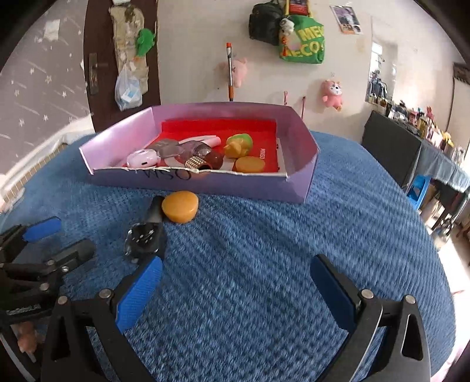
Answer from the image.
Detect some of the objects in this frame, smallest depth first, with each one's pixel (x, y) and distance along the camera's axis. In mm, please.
black plastic object: [145, 238], 134 mm
orange round object: [181, 207], 165 mm
orange round object: [246, 164], 220 mm
purple cardboard box: [298, 152], 233 mm
pink plastic object: [147, 158], 235 mm
yellow green toy: [238, 146], 243 mm
pink plastic object: [213, 142], 294 mm
clear plastic bag: [128, 95], 780 mm
pink plush toy: [332, 90], 972 mm
pink plush toy: [239, 68], 1001 mm

